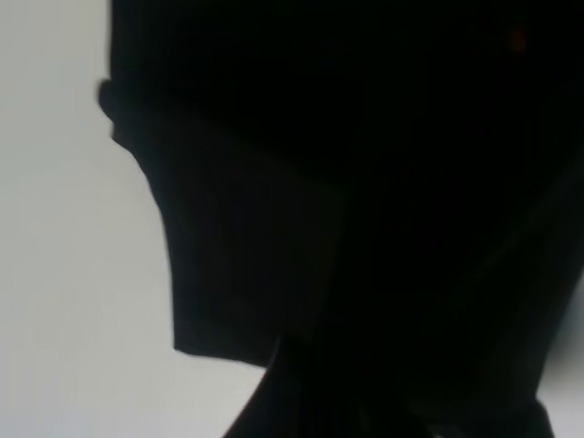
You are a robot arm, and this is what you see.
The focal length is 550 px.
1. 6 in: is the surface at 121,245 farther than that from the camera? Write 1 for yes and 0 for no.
1
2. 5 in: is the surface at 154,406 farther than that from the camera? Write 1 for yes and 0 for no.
1
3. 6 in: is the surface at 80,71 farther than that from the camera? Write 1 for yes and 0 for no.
1
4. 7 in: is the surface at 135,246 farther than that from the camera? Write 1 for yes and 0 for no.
1
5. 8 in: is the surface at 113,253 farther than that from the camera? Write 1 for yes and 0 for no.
1
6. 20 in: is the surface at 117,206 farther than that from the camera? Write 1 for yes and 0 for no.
0
